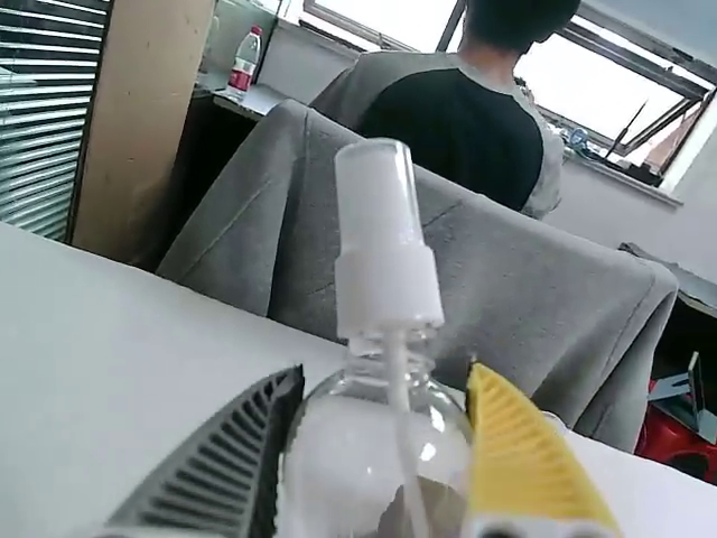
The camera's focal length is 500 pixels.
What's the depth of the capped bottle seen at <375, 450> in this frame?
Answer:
Around 9.7 cm.
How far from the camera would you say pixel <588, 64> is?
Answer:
Around 210.8 cm.
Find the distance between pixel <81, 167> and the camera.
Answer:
Around 91.5 cm.
